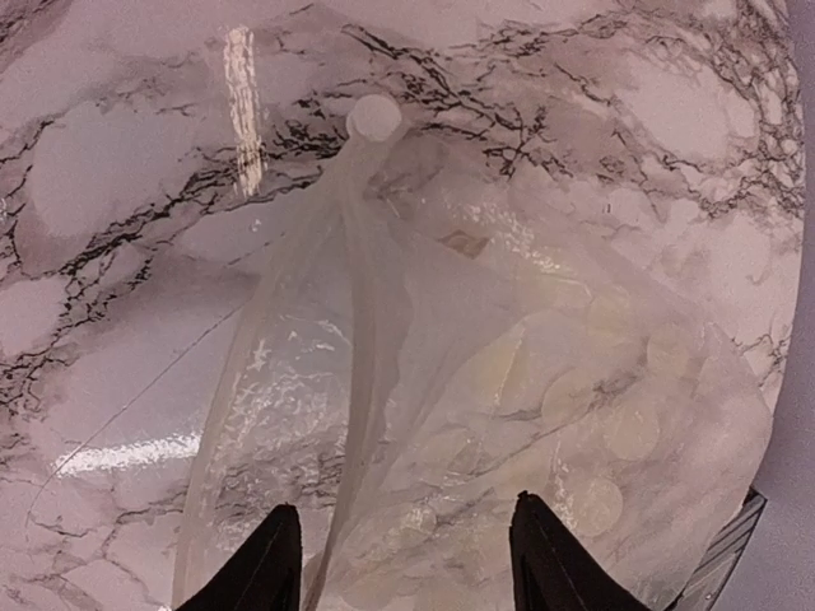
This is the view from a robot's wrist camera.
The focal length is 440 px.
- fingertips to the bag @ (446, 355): 78 mm
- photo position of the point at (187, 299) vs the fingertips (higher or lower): higher
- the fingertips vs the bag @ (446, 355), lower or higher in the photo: lower
